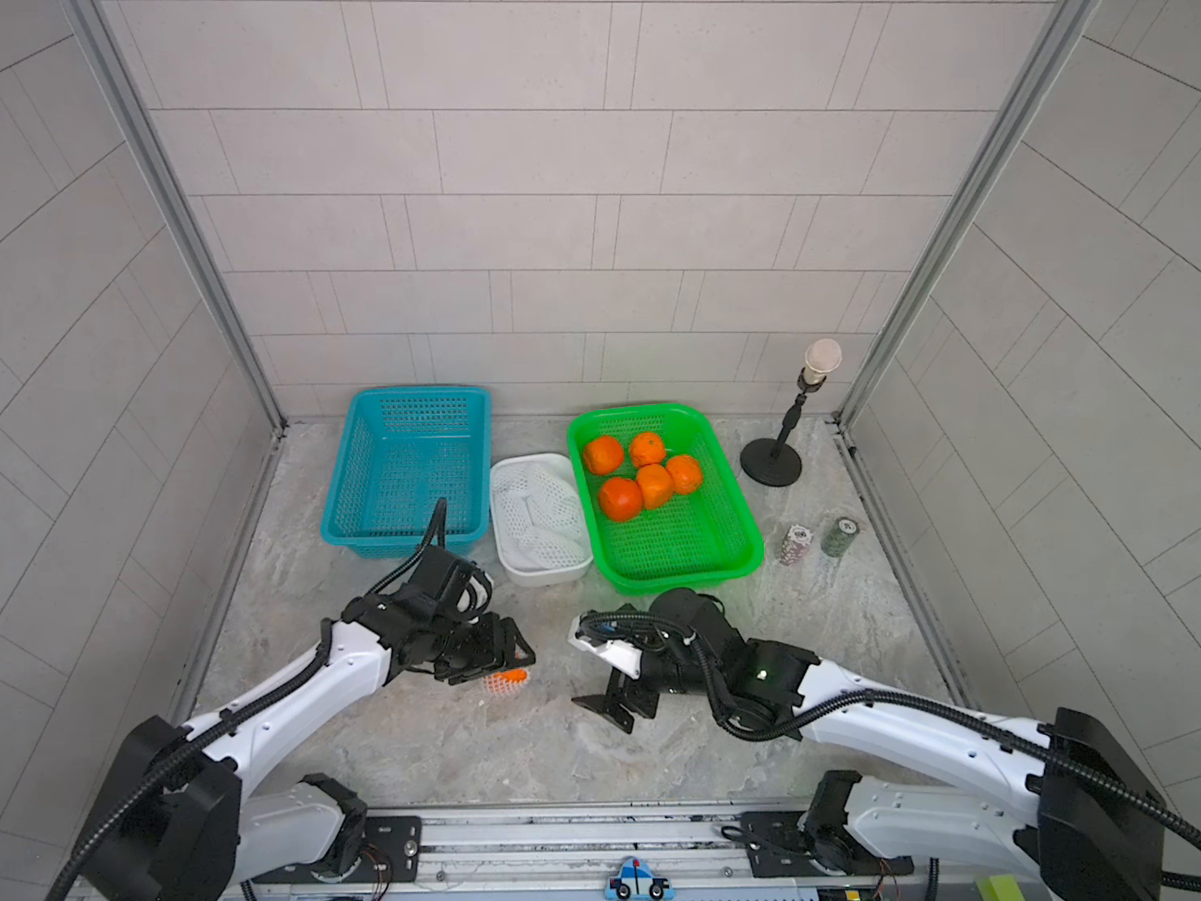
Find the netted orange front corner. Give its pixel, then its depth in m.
(685, 474), 1.057 m
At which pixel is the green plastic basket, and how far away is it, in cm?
(666, 508), 107.8 cm
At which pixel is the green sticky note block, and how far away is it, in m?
(997, 892), 0.688 m
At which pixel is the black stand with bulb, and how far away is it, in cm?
(774, 463), 114.0 cm
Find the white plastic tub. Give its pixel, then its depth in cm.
(541, 518), 102.3 cm
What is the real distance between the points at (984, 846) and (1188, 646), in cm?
33.8
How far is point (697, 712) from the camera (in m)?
0.854
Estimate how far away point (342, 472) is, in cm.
100.3
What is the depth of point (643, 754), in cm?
81.7
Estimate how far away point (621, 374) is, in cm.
119.3
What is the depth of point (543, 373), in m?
1.184
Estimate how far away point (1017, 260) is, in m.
0.835
